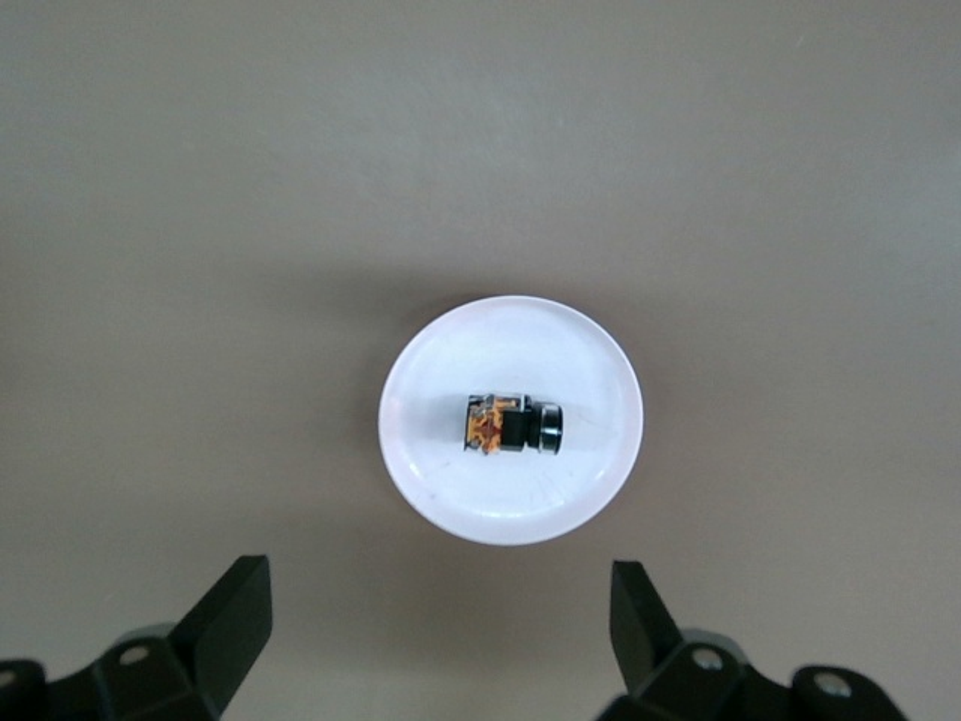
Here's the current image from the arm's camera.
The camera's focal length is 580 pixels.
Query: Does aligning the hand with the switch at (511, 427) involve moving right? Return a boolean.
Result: true
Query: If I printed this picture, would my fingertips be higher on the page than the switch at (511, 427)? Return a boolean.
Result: false
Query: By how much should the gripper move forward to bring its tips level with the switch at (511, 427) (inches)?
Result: 9.1
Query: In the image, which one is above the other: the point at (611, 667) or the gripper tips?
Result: the gripper tips
